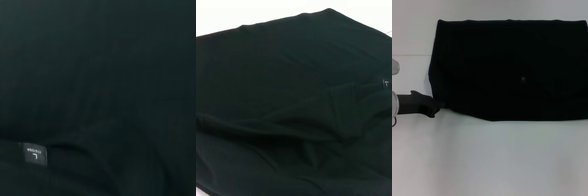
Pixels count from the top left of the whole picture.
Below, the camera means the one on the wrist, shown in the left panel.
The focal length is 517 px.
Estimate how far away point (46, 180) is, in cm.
36.0
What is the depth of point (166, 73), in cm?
35.7
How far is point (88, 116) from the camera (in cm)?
37.5
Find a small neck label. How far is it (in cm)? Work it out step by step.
Position in the image: (33, 151)
Opposite edges: (24, 154), (46, 154)
Span in the image = 46 - 24 = 22 px
Physical span ≈ 1.5 cm
Depth = focal length * physical span / span in the image = 517 * 1.5 / 22 = 35.2 cm
